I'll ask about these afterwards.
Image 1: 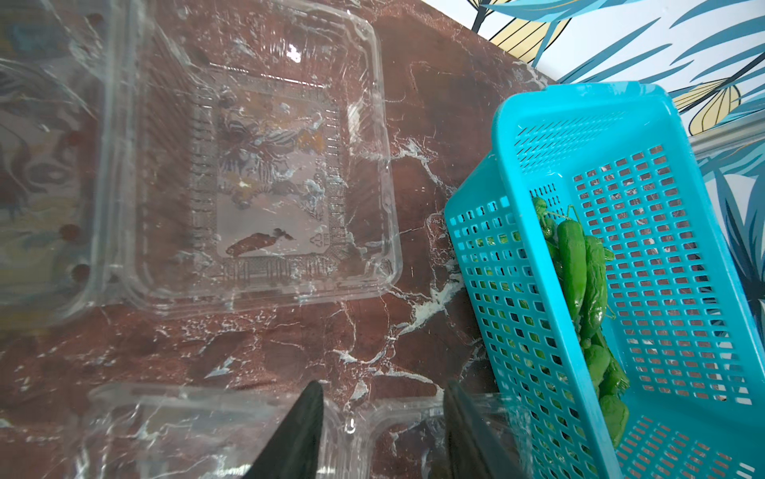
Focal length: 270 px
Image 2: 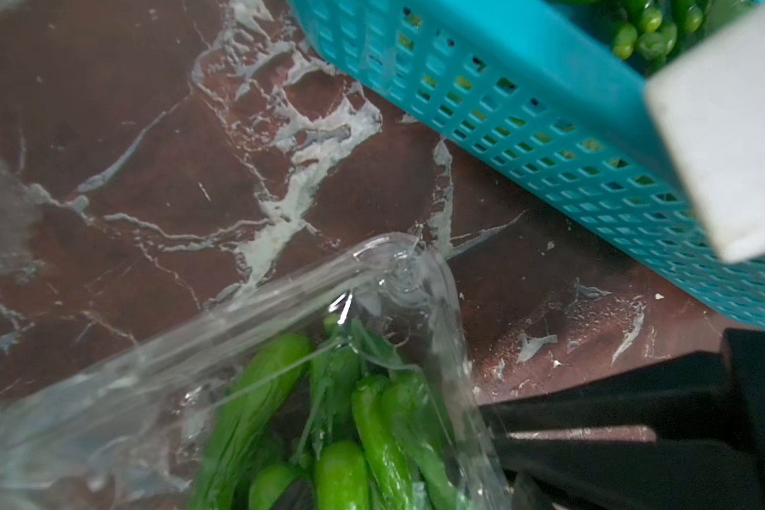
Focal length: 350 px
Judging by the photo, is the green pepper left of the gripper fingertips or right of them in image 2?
left
